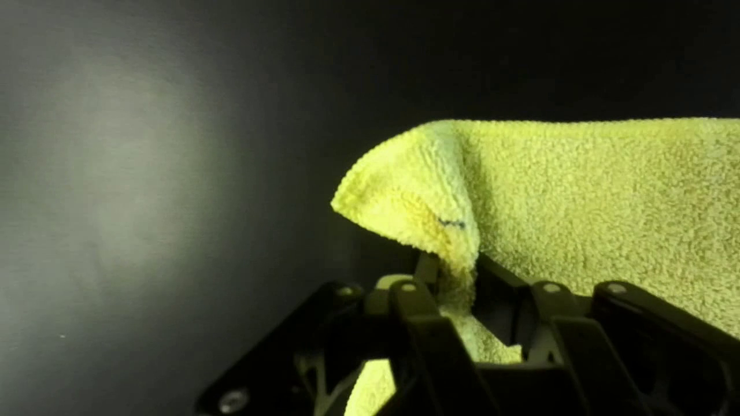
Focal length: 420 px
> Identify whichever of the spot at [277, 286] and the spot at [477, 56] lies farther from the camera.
the spot at [277, 286]
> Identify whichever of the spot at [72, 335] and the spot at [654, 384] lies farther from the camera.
the spot at [72, 335]
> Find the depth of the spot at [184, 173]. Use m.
0.174m
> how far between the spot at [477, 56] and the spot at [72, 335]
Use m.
0.213m
